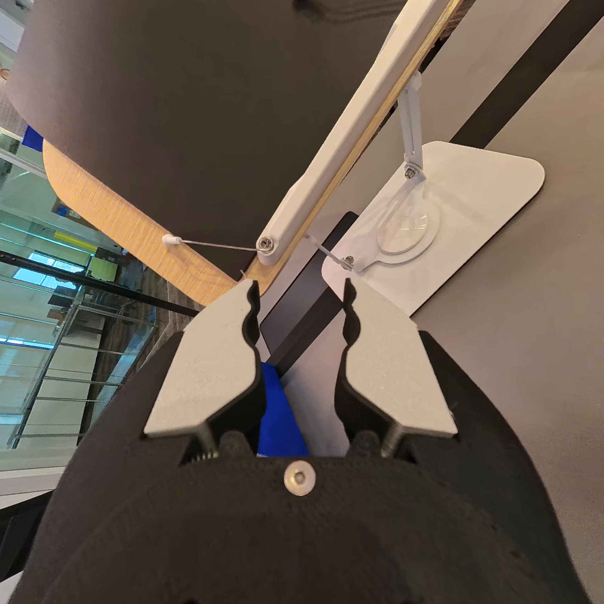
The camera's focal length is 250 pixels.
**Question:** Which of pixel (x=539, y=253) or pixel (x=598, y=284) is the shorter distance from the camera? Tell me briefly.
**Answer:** That would be pixel (x=598, y=284).

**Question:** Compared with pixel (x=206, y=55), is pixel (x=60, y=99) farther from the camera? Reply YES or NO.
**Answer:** YES

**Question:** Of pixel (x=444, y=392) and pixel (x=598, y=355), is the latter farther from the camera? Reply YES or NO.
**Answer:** YES

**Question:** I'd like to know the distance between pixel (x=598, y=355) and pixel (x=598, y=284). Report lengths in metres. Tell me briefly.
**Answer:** That's roughly 0.053 metres.

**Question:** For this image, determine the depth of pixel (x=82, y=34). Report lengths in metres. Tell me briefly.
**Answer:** About 0.215 metres from the camera.

